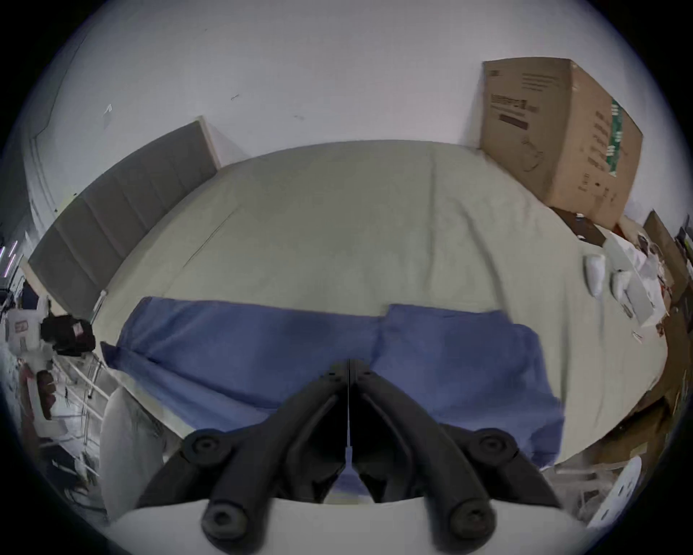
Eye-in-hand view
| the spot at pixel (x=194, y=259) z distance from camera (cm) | 37.9 |
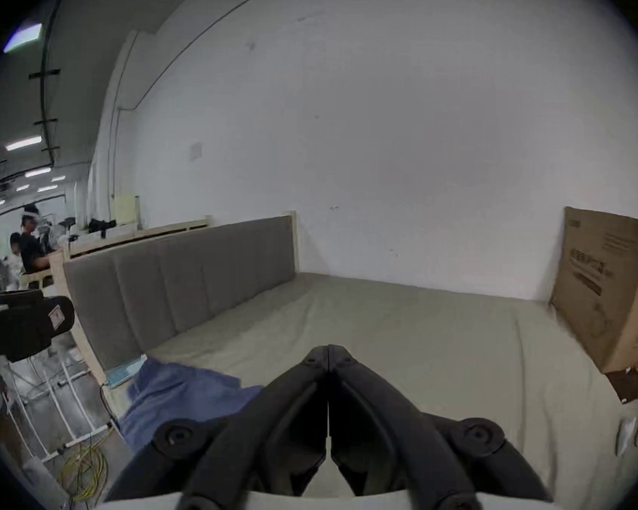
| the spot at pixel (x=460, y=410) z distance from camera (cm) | 32.0 |
